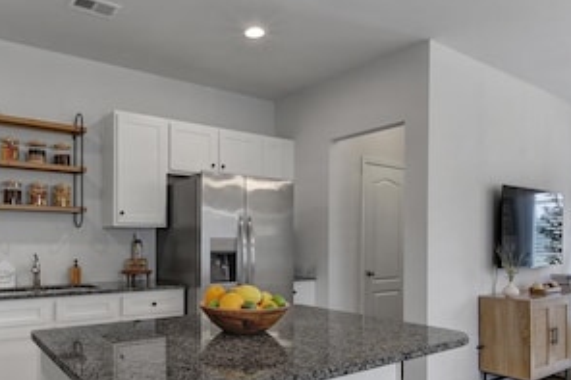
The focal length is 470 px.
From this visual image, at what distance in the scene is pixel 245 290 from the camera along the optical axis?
1620mm

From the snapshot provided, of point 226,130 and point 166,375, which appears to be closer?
point 166,375

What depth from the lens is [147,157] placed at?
3.69 metres

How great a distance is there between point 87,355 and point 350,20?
2862mm

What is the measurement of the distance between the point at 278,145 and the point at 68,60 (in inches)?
78.9

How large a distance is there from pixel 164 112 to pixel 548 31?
3.02 m

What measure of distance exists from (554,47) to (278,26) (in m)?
2.19

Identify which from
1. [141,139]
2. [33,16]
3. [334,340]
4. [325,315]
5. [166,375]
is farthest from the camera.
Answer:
[141,139]

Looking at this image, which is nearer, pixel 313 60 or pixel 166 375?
pixel 166 375

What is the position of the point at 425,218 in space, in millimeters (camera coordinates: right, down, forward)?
(993, 243, 3621)

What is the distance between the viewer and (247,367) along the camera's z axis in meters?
1.21

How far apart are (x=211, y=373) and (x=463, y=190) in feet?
10.7

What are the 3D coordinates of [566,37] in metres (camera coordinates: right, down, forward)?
(2.00, -1.07, 3.90)

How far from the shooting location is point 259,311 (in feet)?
5.03

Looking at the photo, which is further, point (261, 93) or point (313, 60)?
point (261, 93)

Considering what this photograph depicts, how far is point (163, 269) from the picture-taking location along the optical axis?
383 centimetres

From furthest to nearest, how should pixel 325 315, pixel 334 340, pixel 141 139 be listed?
pixel 141 139 → pixel 325 315 → pixel 334 340

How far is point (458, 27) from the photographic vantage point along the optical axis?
11.9ft

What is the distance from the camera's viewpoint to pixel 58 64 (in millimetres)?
3635

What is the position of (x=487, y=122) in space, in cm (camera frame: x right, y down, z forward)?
(165, -53, 431)

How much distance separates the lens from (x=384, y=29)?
358 cm

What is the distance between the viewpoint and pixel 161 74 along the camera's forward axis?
166 inches

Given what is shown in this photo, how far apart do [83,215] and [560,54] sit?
4.04 m
